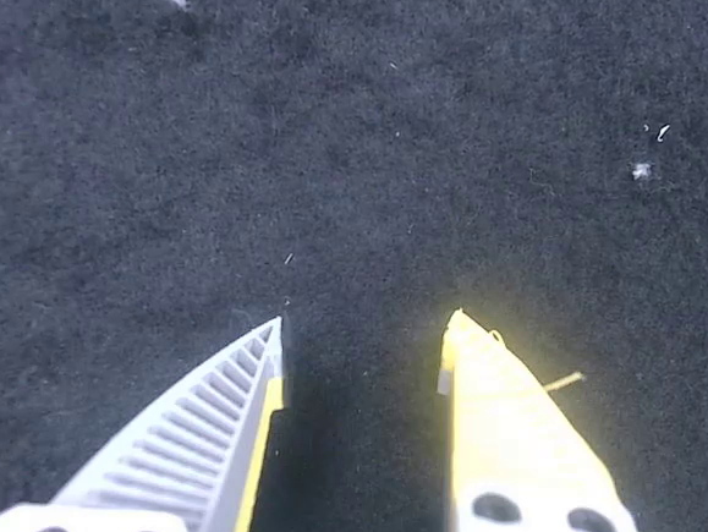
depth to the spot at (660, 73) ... 193 millimeters
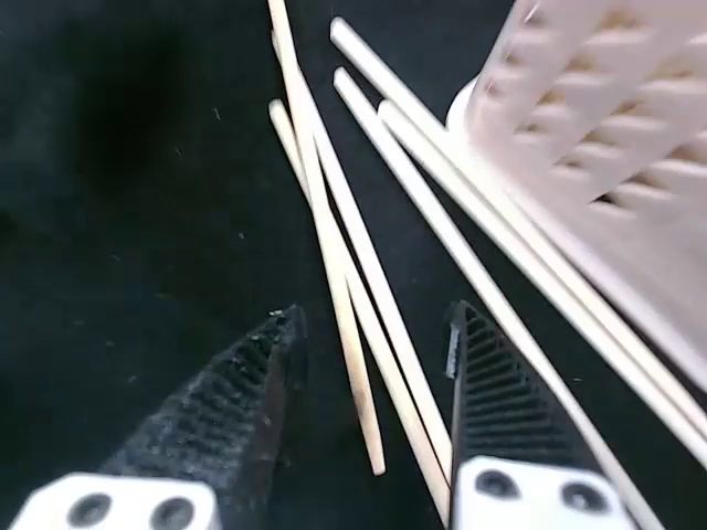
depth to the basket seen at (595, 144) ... 132 millimeters
